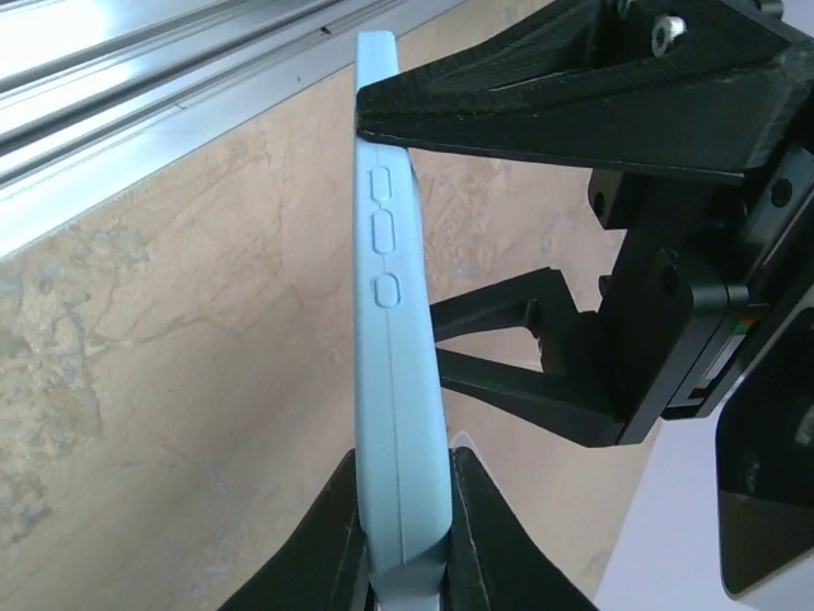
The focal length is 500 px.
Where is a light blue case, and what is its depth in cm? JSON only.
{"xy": [402, 455], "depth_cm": 6.5}
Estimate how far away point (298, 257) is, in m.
0.31
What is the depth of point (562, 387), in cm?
15.7
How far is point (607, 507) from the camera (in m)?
0.68
